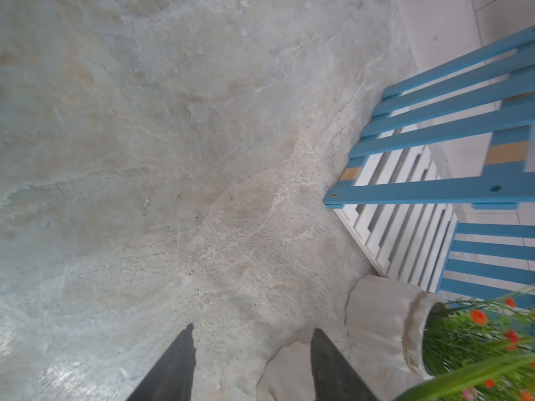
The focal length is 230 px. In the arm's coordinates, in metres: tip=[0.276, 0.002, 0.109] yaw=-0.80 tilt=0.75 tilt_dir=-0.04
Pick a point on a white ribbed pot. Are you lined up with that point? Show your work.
White ribbed pot: pixel (389, 306)
Spot straight below the gripper: (185, 275)
Error right in the image ≈ 0.200 m
Error up in the image ≈ -0.051 m
Image right, in the arm's axes = (cos(yaw), sin(yaw)) = (cos(-0.80), sin(-0.80)) = (0.697, -0.717)
Image up, in the arm's axes = (-sin(yaw), cos(yaw)) = (0.717, 0.697)
Move = error right × image right + error up × image up = 0.200 × (0.697, -0.717) + (-0.051) × (0.717, 0.697) = (0.103, -0.179) m
Target = tip + move = (0.276, 0.002) + (0.103, -0.179) = (0.379, -0.177) m
Length of the move = √(0.103² + (-0.179)²) = 0.207 m
Lined up (within 0.02 m)? 0.207 ≥ 0.02, so no
